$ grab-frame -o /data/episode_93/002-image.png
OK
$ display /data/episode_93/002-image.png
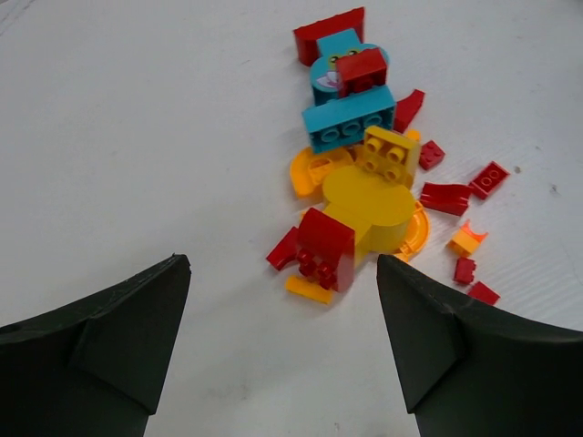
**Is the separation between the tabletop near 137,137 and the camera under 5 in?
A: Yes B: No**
B: No

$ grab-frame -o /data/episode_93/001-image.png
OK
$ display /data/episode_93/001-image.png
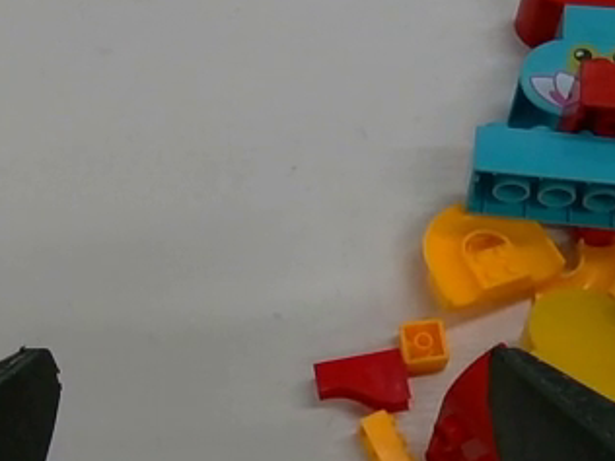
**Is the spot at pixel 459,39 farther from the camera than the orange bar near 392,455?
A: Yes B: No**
A: Yes

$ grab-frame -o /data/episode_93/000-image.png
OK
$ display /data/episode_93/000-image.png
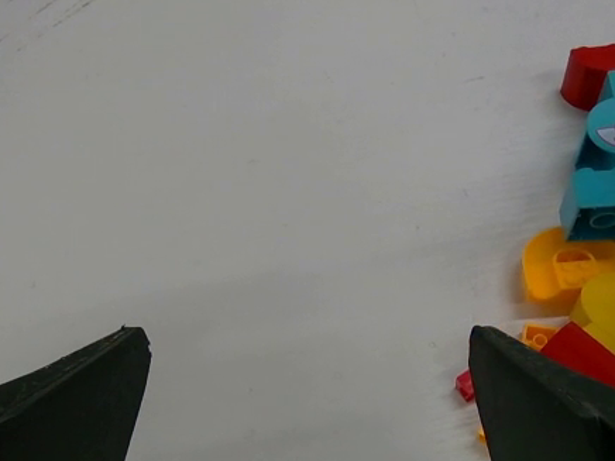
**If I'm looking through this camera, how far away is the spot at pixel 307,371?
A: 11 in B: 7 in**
A: 11 in

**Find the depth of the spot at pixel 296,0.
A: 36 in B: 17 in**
B: 17 in

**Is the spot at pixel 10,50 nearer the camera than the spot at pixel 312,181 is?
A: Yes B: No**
B: No

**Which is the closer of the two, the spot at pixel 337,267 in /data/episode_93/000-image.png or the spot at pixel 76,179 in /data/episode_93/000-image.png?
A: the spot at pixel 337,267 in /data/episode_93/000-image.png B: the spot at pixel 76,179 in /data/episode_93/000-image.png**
A: the spot at pixel 337,267 in /data/episode_93/000-image.png

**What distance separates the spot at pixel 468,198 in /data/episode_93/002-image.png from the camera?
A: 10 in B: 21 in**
A: 10 in

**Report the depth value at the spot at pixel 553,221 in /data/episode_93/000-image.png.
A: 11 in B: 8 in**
A: 11 in

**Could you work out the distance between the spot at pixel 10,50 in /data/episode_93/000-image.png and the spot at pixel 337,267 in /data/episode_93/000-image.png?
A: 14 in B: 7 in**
A: 14 in

